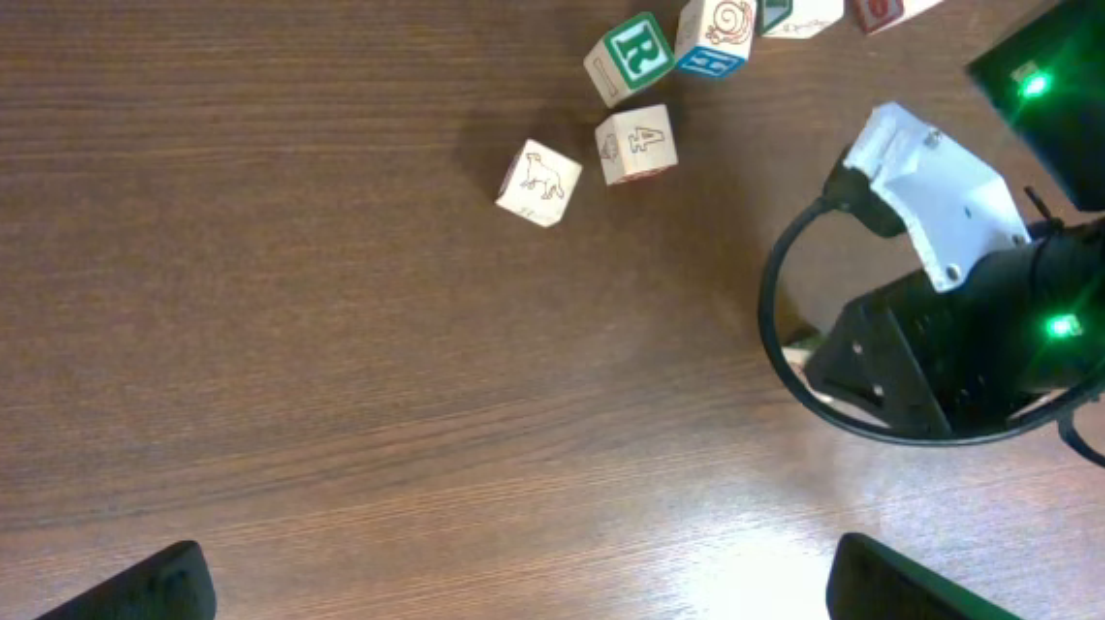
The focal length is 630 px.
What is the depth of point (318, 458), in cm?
32.0
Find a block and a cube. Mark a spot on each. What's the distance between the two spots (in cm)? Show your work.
Block: at (629, 61), depth ~ 30.8 cm
Cube: at (632, 134), depth ~ 31.1 cm
Offset across the image ~ 3.6 cm
Depth offset = 31.1 - 30.8 = 0.3 cm
Total distance = sqrt(offset across the image**2 + depth offset**2) = sqrt(3.6**2 + 0.3**2) = 3.6 cm
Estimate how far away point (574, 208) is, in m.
0.339
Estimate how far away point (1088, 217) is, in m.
0.406
